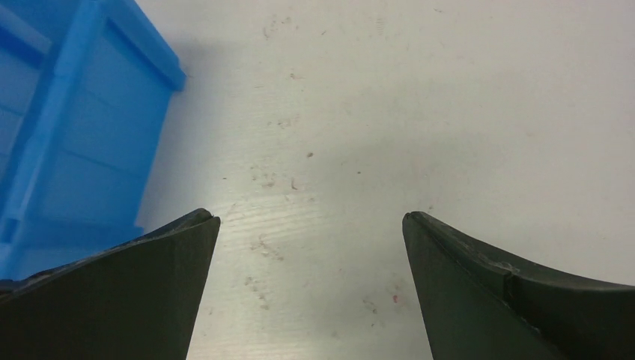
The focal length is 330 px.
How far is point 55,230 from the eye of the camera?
0.586 feet

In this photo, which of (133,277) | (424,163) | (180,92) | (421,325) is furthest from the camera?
(180,92)

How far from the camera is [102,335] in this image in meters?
0.071

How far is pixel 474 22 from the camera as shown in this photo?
0.944 feet

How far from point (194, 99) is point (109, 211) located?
0.117m

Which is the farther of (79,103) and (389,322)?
(389,322)

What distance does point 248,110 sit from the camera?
28.1cm

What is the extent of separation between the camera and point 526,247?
0.245 meters

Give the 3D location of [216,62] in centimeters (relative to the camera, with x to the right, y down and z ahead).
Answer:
(-9.0, -10.6, 29.3)

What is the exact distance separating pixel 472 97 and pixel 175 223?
0.254 metres

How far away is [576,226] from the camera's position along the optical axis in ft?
0.807

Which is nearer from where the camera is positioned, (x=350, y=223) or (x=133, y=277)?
(x=133, y=277)

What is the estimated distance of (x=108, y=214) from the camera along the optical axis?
0.738ft

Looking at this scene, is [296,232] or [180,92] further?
[180,92]

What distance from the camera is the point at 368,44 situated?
28.9 cm

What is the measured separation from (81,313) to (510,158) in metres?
0.286

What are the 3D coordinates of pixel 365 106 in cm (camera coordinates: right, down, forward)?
(4.2, -6.2, 27.6)

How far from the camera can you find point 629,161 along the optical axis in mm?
254

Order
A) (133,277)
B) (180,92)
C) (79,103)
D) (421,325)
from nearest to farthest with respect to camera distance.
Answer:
1. (133,277)
2. (79,103)
3. (421,325)
4. (180,92)

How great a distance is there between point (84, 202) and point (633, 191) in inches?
15.49

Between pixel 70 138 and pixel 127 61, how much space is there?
0.069 m

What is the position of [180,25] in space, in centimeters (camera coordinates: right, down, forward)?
(-12.7, -14.5, 30.3)

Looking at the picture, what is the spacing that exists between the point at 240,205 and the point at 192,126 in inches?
3.25
